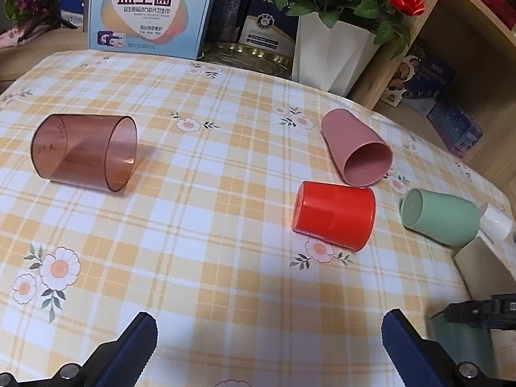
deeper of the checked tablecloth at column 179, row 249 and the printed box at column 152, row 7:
printed box
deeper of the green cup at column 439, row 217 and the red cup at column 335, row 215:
green cup
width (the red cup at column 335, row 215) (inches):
3
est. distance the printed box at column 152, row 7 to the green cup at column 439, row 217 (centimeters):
63
